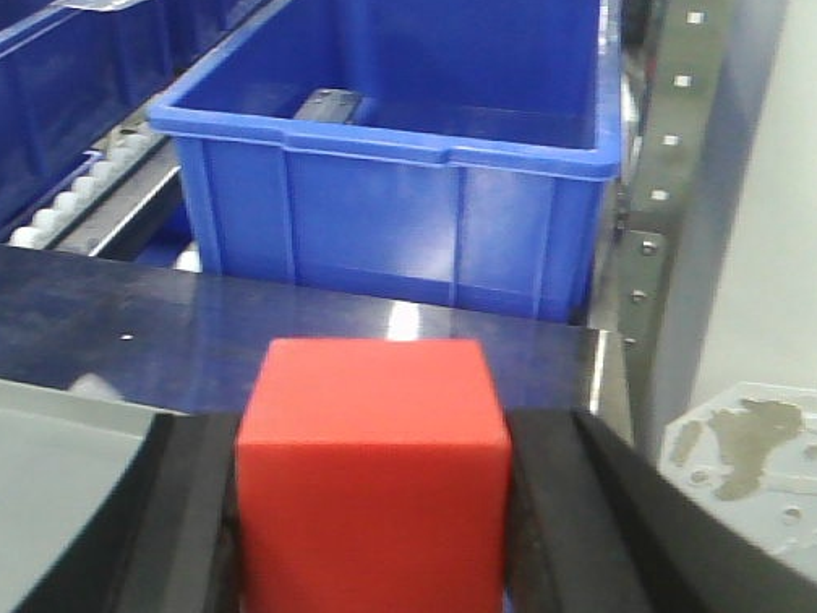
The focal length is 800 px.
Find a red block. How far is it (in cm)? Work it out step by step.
Pixel: (376, 477)
Endpoints: (237, 501), (506, 501)
Size in pixels = 506 − 237 = 269 px
Actual size ≈ 3.3 cm
Distance = focal length × actual size ÷ size in pixels = 800 × 3.3 ÷ 269 = 9.8 cm
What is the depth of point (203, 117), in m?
0.601
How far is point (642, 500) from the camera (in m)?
0.087
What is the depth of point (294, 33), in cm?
86.7
